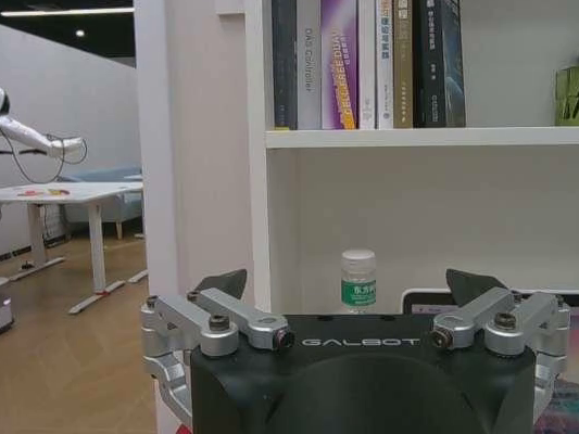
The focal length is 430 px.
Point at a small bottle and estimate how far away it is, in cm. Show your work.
Pixel: (359, 263)
Edge pixels: (341, 281), (375, 281)
Size in pixels = 375 - 341 = 34 px
Actual size: about 3.8 cm
Distance from the camera = focal length * actual size / size in pixels = 430 * 3.8 / 34 = 48.1 cm
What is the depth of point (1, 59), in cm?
396.4
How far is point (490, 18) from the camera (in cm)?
64.4
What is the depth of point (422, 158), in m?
0.678
